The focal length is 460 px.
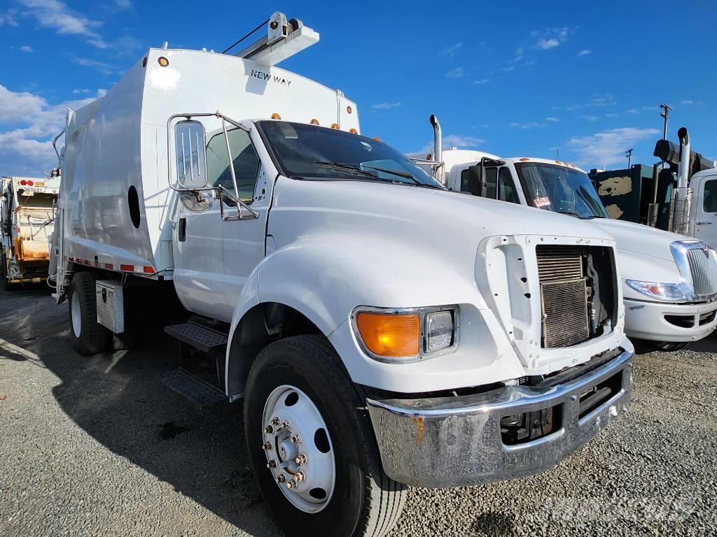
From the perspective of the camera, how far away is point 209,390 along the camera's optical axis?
3.37m

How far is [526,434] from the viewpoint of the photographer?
195 cm

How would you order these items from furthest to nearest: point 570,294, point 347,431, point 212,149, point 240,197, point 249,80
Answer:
point 249,80 > point 212,149 > point 240,197 > point 570,294 > point 347,431

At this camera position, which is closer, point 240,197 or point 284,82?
point 240,197

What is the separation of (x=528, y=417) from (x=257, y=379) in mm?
1336

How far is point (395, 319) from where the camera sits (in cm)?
183

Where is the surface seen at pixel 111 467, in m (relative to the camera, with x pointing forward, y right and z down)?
(3.11, -1.65, 1.33)

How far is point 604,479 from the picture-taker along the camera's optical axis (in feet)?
9.45

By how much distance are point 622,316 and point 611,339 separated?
21 cm

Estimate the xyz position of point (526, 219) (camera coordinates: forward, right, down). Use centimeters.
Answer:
(221, 80, -23)

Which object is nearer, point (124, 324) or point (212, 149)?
point (212, 149)

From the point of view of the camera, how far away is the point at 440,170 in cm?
698

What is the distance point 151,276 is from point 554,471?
3570 mm

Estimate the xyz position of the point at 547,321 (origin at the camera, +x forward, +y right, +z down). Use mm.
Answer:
(2180, 890, 252)

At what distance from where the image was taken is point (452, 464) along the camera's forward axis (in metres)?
1.78

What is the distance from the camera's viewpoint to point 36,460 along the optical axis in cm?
322

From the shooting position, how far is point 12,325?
806 centimetres

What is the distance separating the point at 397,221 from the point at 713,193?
23.8ft

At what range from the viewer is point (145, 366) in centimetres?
532

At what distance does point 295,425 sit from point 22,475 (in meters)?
2.16

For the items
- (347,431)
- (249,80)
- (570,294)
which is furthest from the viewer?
(249,80)

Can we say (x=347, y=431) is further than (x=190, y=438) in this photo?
No

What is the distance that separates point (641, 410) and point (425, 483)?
9.88 feet
